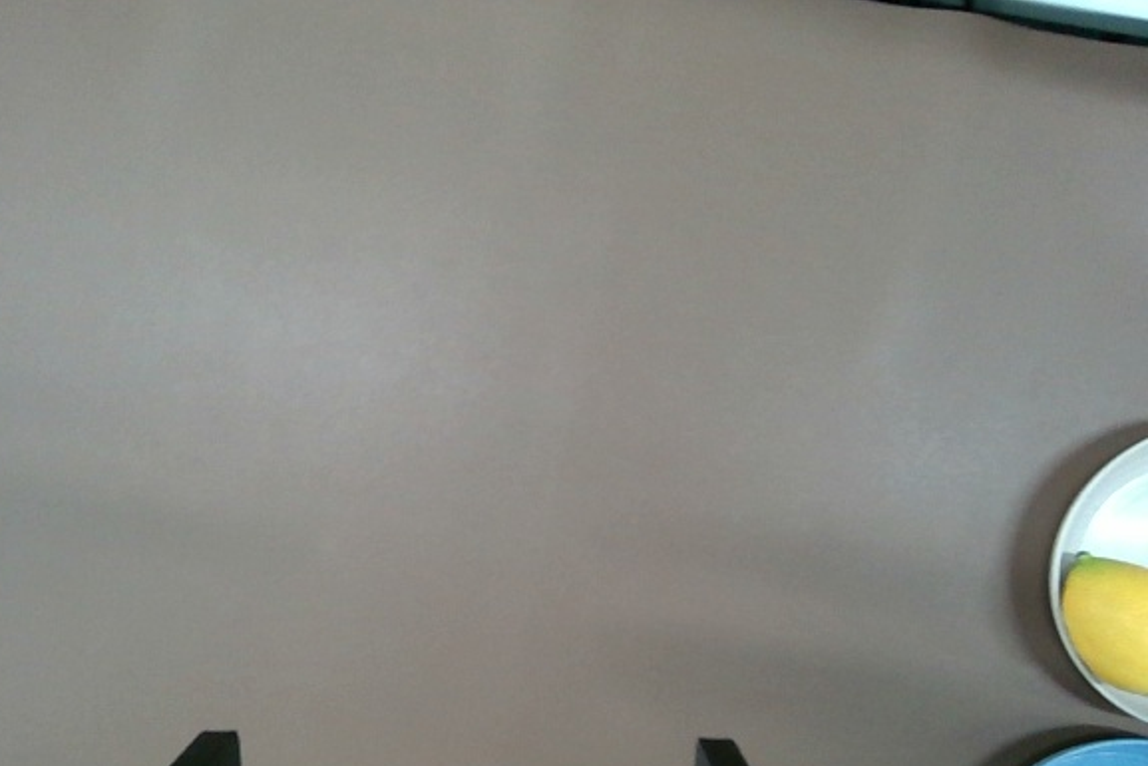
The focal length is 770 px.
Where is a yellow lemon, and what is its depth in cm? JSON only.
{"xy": [1105, 589], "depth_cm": 45.7}
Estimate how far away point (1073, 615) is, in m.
0.468
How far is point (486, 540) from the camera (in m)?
0.529
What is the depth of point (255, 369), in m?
0.531
